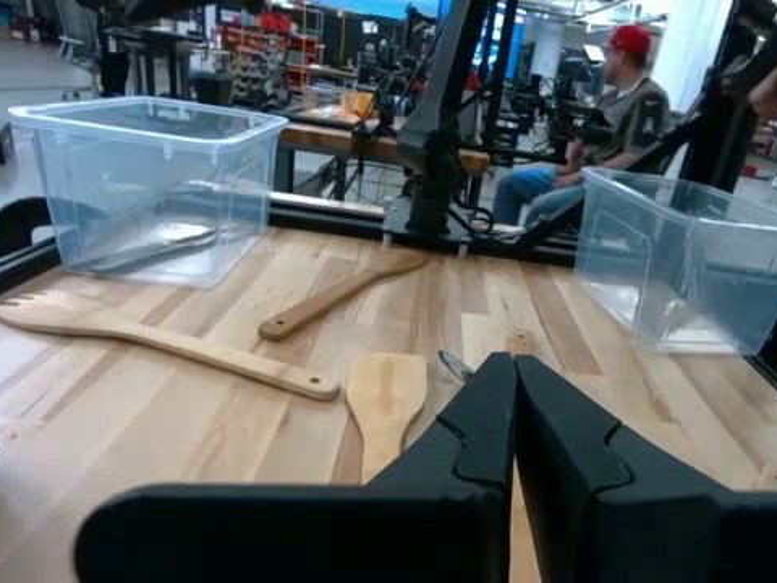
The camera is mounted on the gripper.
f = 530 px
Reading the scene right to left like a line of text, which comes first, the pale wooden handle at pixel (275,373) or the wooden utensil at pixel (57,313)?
the pale wooden handle

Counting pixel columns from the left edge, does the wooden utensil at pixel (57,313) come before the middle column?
yes

